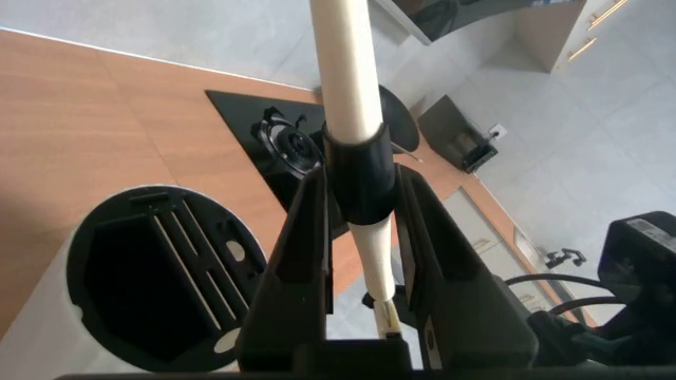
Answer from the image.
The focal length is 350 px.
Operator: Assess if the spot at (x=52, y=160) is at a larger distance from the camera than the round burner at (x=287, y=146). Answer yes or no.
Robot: No
